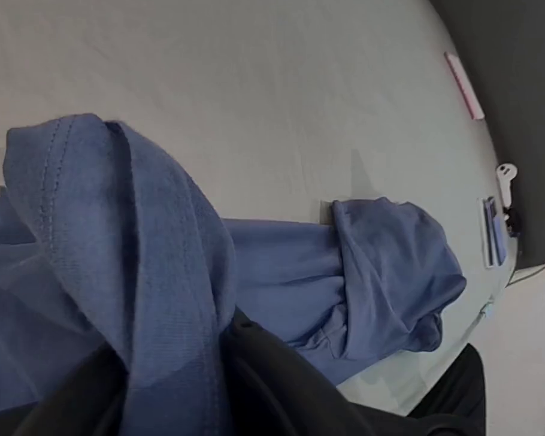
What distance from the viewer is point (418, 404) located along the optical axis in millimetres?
388

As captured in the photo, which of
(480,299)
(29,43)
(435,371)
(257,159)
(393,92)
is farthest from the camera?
(480,299)

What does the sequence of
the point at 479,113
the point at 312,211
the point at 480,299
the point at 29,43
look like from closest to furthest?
the point at 29,43 → the point at 312,211 → the point at 480,299 → the point at 479,113

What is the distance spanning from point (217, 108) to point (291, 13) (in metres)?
0.21

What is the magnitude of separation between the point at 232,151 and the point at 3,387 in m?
0.23

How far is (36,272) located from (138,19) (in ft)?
0.70

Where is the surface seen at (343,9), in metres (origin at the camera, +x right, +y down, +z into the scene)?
(0.130, -0.323, 0.475)

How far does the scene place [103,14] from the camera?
20.8cm

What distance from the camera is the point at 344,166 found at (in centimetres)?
36.4

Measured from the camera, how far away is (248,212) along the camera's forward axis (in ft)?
0.88

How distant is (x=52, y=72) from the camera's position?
0.18 meters

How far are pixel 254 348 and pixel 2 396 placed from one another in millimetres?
145

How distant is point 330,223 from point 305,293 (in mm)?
91

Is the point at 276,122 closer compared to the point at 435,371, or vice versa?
the point at 276,122

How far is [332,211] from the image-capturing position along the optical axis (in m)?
0.32

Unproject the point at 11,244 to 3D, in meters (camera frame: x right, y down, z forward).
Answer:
(-0.134, 0.020, 0.142)

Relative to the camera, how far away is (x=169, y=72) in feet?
0.79

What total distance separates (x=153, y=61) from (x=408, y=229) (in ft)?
0.95

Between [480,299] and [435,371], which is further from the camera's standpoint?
[480,299]

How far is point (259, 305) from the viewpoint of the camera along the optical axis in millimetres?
231

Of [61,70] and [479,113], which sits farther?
[479,113]

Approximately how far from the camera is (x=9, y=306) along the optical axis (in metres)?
0.13

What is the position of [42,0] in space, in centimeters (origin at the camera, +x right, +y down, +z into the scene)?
(-16.6, -16.0, 17.5)
